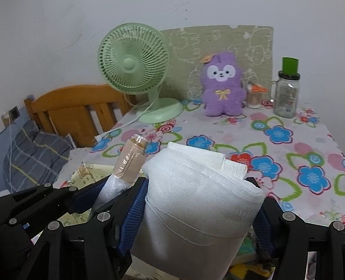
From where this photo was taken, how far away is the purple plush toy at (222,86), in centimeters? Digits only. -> 52.5
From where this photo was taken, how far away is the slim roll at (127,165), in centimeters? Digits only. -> 14.0
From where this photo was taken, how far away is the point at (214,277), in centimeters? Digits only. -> 8.8
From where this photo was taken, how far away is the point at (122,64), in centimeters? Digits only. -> 45.2
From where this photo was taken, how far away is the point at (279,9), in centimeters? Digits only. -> 41.1
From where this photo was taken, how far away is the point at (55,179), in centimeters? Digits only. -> 77.2
